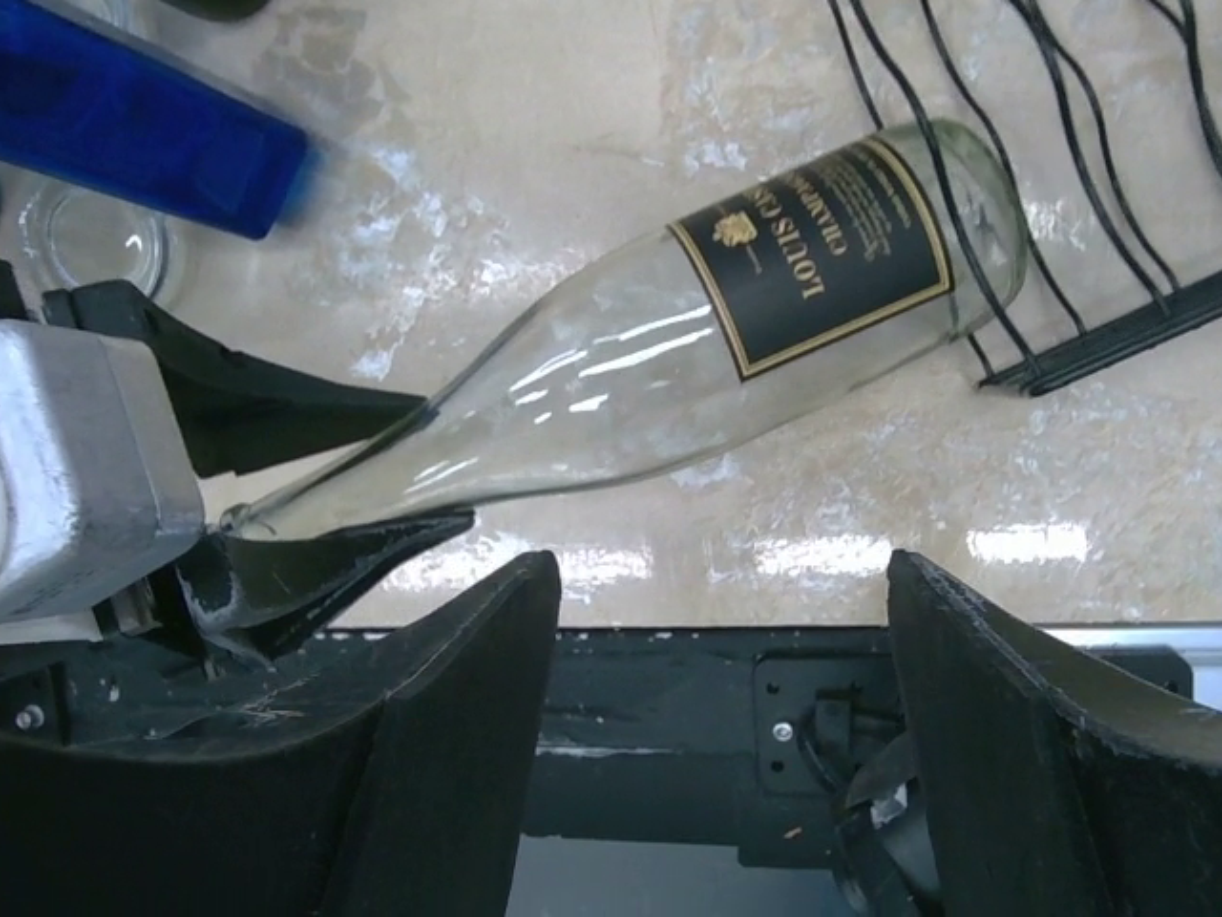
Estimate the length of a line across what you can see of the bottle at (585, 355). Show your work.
Real size ≈ 7.1 cm
Edge pixels: (554, 288), (641, 475)
Apparent size = √((641 − 554)² + (475 − 288)²) = 206 px
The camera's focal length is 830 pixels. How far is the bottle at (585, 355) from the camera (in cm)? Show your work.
Depth = focal length × real size ÷ apparent size = 830 × 7.1 ÷ 206 = 28.6 cm
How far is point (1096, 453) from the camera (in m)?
0.377
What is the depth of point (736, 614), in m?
0.416
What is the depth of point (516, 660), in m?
0.130
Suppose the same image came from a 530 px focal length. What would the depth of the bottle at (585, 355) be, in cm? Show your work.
Depth = focal length × real size ÷ apparent size = 530 × 7.1 ÷ 206 = 18.3 cm
